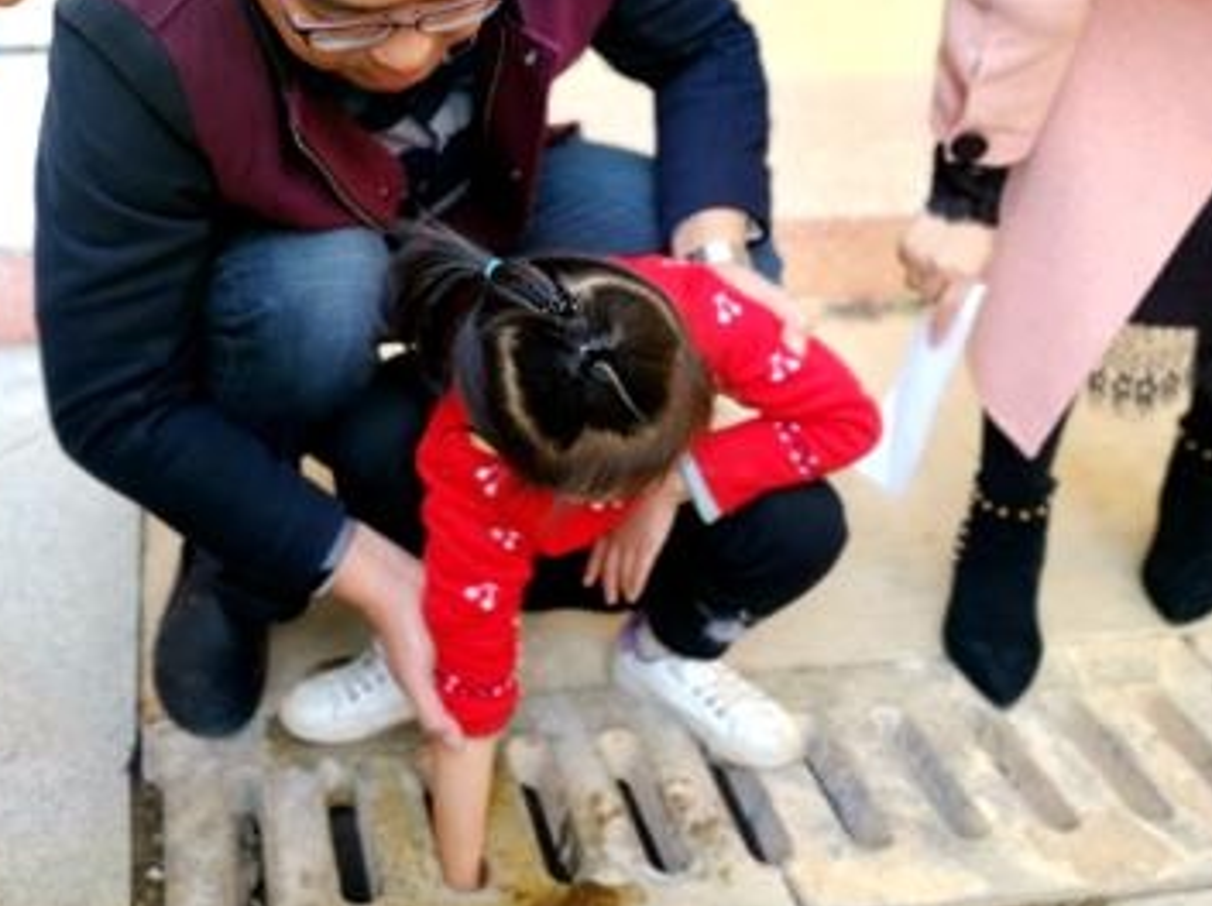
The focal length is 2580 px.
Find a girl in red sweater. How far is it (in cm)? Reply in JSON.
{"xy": [609, 485], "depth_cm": 202.0}
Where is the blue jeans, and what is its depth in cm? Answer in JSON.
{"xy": [338, 289], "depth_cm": 216.6}
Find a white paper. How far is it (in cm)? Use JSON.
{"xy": [918, 396], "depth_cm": 233.6}
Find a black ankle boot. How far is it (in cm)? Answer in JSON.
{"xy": [997, 595], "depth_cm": 241.6}
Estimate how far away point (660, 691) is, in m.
2.364
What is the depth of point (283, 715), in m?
2.345
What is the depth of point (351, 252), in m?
2.183
